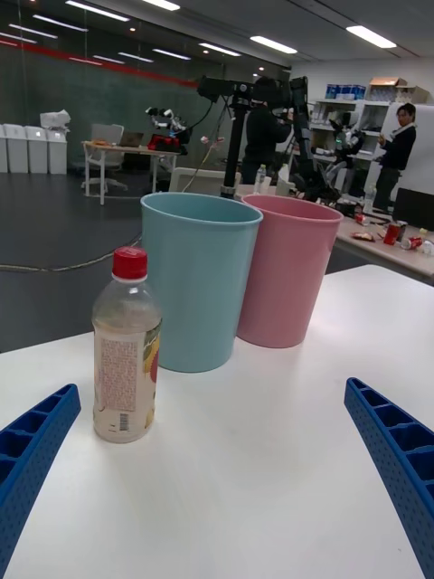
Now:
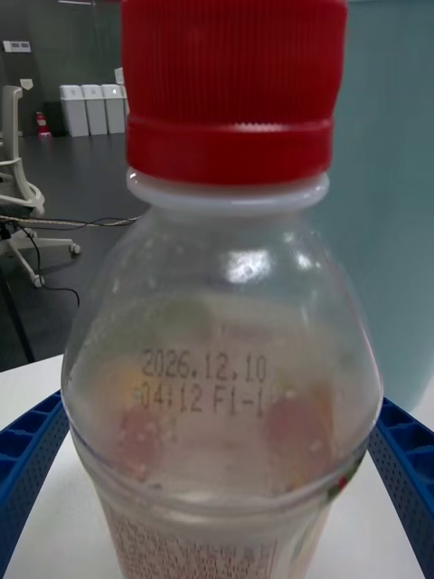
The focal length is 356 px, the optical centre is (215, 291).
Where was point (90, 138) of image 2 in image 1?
[10, 175]
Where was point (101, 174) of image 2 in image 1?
[22, 213]
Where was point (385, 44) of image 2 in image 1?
[181, 230]
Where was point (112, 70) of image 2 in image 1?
[37, 113]
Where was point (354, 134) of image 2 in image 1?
[176, 252]
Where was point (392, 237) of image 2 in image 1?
[192, 286]
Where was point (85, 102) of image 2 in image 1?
[6, 141]
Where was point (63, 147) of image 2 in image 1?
out of view
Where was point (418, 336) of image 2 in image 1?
[211, 325]
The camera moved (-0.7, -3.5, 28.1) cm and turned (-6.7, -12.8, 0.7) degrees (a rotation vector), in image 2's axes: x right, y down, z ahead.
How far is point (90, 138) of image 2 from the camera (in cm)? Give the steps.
In image 1: (10, 175)
Lens distortion: small
With the camera's turn undone = (10, 175) rotated by (6.7, 12.8, -0.7) degrees = (98, 143)
Parallax in x = 98 − 90 = 8 px, too small to triangulate
Estimated depth ≈ 552.0 cm
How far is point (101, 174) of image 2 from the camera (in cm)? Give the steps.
In image 1: (22, 213)
Lens distortion: small
With the camera's turn undone = (22, 213) rotated by (6.7, 12.8, -0.7) degrees = (110, 179)
Parallax in x = 110 − 101 = 9 px, too small to triangulate
Estimated depth ≈ 379.7 cm
